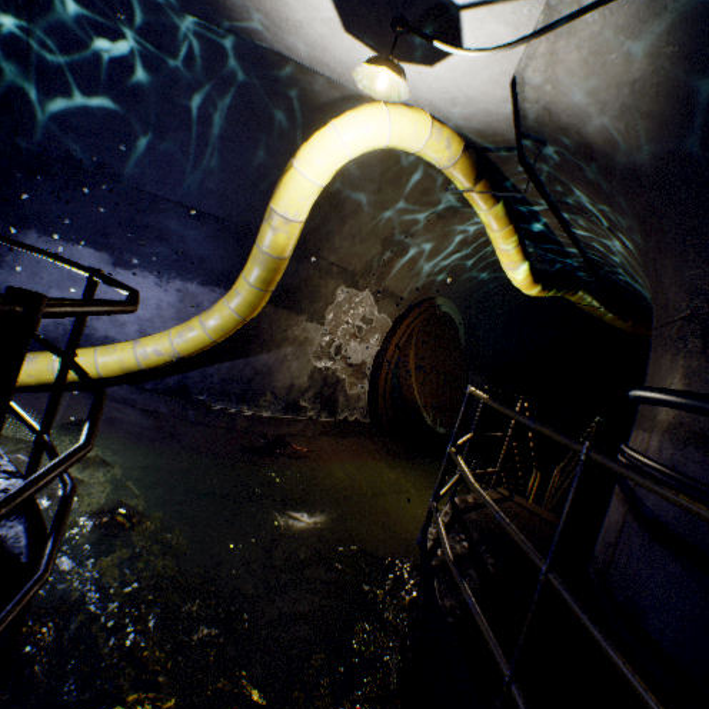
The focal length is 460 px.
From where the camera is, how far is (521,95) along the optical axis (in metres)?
3.99

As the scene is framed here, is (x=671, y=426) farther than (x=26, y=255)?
No

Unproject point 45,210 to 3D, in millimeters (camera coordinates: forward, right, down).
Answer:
(5922, -3970, -1857)

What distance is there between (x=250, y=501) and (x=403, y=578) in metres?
2.07

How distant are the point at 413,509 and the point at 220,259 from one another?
15.5ft

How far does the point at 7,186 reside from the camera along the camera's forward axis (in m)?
5.81

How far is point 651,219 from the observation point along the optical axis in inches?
144

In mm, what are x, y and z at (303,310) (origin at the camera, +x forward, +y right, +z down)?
(6924, -760, -671)

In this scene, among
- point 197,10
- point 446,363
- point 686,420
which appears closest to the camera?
point 686,420

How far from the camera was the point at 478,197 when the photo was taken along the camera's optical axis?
18.1ft

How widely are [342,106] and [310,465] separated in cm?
490

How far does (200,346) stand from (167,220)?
1.80 metres

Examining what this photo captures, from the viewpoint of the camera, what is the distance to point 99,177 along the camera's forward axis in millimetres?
5912

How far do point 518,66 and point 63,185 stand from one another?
18.2 feet

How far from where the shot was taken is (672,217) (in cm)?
326

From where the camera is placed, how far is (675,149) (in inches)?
118

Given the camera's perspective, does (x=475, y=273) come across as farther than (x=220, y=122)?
Yes

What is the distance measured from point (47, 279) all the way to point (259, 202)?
9.60 ft

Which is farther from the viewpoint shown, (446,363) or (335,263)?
(446,363)

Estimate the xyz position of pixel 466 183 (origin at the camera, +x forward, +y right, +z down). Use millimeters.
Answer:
(5273, 1323, -2014)

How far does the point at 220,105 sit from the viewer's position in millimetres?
5323

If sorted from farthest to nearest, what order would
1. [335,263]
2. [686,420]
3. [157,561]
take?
[335,263] → [157,561] → [686,420]

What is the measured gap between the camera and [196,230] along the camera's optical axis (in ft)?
20.1
